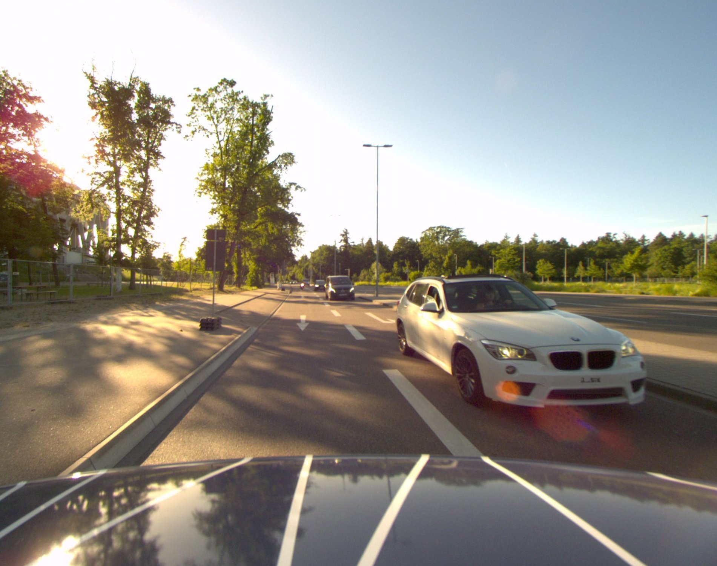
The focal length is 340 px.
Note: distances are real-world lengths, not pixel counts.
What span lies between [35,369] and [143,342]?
261cm

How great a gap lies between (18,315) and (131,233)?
24.5 meters

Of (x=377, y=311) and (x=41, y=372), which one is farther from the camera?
(x=377, y=311)

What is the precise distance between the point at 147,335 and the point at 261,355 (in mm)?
3766

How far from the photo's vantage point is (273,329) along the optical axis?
12011 millimetres

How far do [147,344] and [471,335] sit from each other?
7167 millimetres

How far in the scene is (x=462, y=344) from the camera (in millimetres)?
4615

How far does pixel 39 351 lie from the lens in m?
6.35

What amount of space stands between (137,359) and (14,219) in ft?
102

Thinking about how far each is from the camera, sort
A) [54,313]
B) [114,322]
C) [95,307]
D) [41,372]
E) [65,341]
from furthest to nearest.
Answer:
1. [95,307]
2. [54,313]
3. [114,322]
4. [65,341]
5. [41,372]

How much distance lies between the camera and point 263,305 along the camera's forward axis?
2140 cm

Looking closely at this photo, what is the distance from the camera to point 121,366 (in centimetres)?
561

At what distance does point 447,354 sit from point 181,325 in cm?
978

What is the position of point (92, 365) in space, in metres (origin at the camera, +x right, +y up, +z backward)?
(-4.79, -1.50, -5.57)

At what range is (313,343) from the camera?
30.1 ft

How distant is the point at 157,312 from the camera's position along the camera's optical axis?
14.2 metres

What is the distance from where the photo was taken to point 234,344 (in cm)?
818

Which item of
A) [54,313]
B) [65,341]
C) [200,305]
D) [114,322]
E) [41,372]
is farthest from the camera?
[200,305]

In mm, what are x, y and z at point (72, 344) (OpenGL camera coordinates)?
(-6597, -1438, -7067)

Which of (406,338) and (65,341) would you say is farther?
(65,341)

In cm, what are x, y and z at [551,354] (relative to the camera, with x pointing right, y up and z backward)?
(217, -83, -432)

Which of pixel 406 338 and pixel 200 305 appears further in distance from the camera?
pixel 200 305

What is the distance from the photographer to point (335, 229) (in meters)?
57.3
